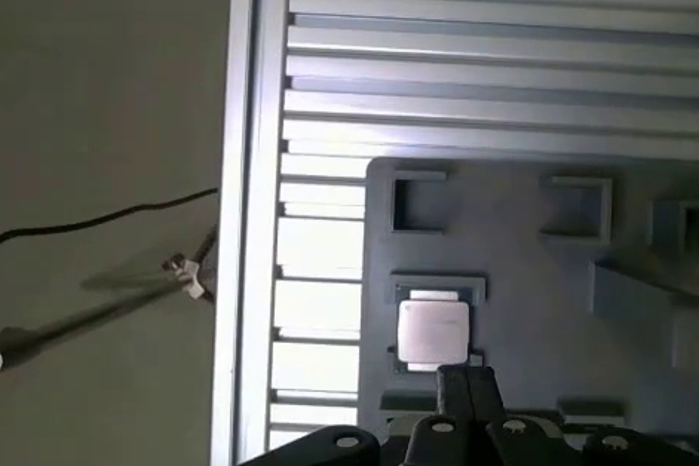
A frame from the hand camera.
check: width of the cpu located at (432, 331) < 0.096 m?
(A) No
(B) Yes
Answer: B
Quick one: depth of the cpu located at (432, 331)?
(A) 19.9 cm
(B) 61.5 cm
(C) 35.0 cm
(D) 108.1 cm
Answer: C
